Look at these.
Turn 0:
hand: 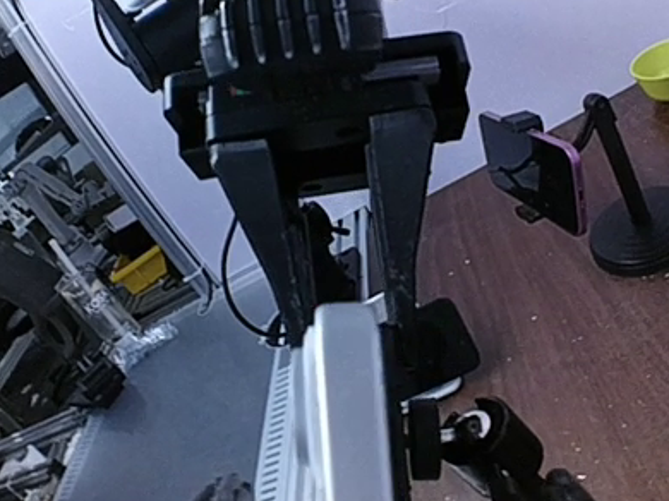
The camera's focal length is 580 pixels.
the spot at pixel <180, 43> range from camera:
46.3 cm
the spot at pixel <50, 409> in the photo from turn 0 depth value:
298.9 cm
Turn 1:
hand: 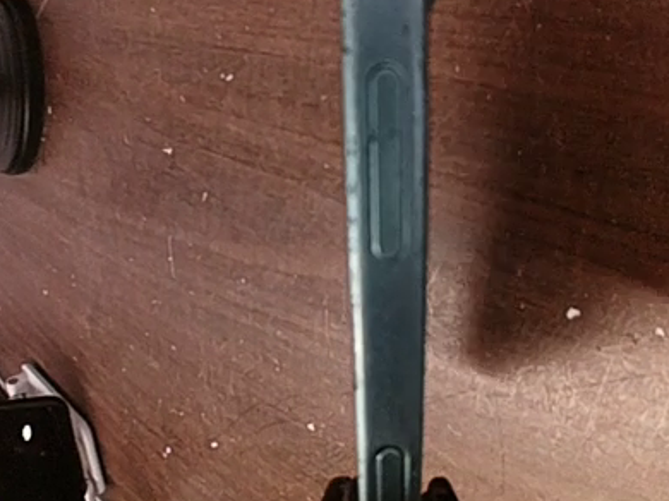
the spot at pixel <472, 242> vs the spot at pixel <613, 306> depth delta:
2.0 cm
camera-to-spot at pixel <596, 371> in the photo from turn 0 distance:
41.4 cm
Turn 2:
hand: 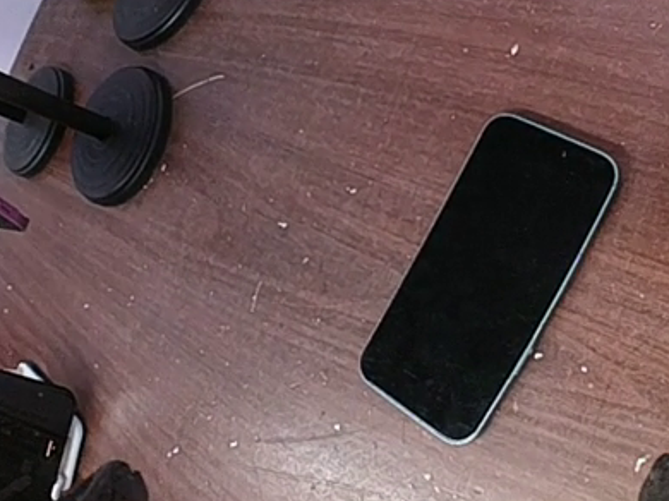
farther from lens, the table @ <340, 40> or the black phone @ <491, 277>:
the table
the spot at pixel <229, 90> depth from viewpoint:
37.8 cm
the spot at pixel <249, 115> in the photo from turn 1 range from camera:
18.4 cm
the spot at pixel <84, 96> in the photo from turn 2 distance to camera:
48.3 cm
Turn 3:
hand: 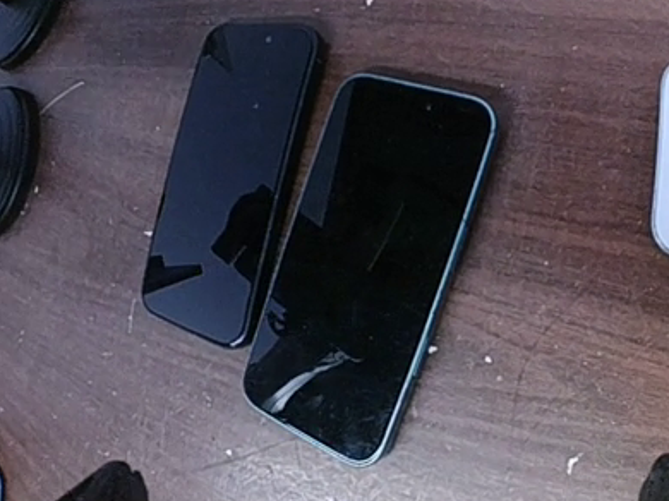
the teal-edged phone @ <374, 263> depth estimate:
21.9 cm
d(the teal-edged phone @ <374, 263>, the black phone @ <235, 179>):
7.9 cm
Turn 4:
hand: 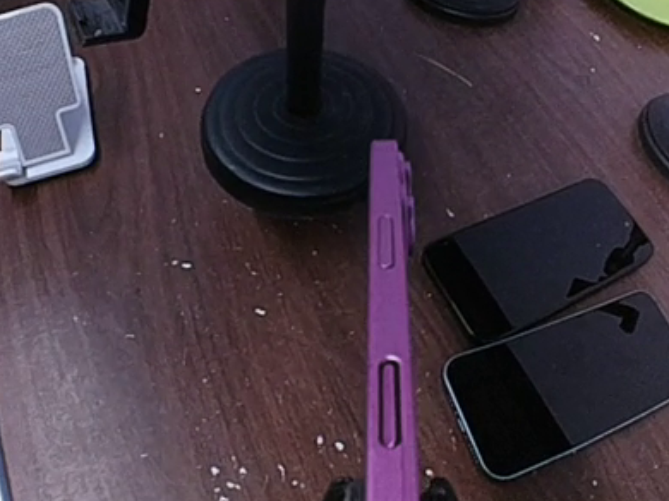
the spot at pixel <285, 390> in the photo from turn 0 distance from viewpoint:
63.0 cm
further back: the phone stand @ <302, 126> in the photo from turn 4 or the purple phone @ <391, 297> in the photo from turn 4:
the phone stand
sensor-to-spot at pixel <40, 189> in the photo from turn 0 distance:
134.9 cm
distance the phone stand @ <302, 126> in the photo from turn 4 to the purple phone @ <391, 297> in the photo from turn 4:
20.2 cm
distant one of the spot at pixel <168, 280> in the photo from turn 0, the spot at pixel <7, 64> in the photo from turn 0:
the spot at pixel <168, 280> in the photo from turn 0
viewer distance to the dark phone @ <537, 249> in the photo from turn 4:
33.7 cm
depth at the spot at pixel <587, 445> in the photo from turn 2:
22.5 cm
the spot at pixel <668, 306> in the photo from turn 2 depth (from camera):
21.7 cm
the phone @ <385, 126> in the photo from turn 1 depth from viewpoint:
5.0 cm
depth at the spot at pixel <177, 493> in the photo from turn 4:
25.5 cm
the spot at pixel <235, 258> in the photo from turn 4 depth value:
32.6 cm
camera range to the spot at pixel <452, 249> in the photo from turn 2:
26.6 cm
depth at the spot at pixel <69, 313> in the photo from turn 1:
33.2 cm
